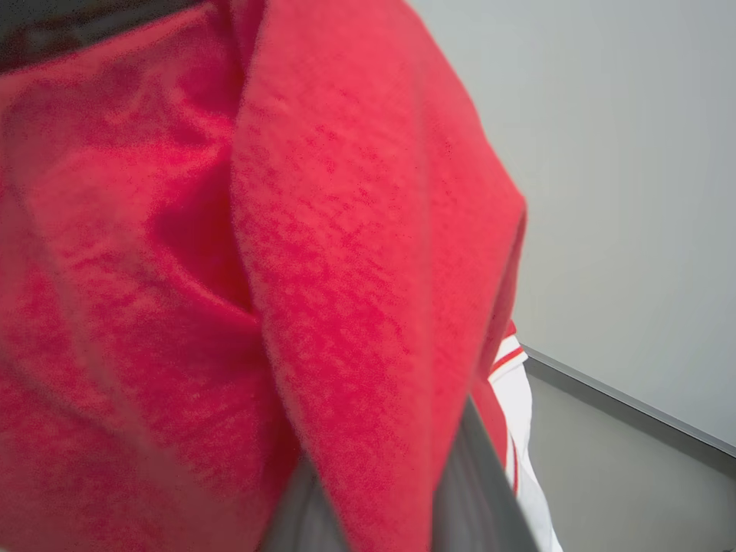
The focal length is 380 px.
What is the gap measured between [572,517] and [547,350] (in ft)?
0.89

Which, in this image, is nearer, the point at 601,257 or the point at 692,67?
the point at 692,67

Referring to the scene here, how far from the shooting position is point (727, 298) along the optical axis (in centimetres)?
48.9

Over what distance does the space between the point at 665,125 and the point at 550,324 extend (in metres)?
0.36

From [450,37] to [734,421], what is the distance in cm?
73.9

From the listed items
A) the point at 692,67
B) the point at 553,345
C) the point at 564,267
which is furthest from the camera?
the point at 553,345

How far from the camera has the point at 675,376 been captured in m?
0.57

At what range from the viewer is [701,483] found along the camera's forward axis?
23.02 inches

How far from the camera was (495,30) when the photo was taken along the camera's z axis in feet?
1.74

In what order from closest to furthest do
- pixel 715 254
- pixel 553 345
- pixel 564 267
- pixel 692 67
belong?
pixel 692 67
pixel 715 254
pixel 564 267
pixel 553 345

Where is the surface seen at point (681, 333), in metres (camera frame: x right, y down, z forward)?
(0.475, 0.087, 0.543)

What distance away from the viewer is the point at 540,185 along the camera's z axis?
58.5 centimetres

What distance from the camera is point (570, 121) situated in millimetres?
521

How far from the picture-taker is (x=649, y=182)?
1.618 feet

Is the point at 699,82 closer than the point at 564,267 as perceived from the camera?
Yes

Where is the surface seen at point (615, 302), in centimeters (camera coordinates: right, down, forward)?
(39.7, 4.3, 58.5)

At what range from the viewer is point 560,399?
0.72 metres

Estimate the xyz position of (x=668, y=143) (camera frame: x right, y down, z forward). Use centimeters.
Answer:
(39.0, -17.1, 46.2)

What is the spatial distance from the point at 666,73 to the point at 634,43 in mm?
54

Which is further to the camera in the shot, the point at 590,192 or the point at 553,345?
the point at 553,345

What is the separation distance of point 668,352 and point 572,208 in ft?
0.90

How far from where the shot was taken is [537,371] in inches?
30.36

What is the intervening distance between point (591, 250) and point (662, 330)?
0.539 feet
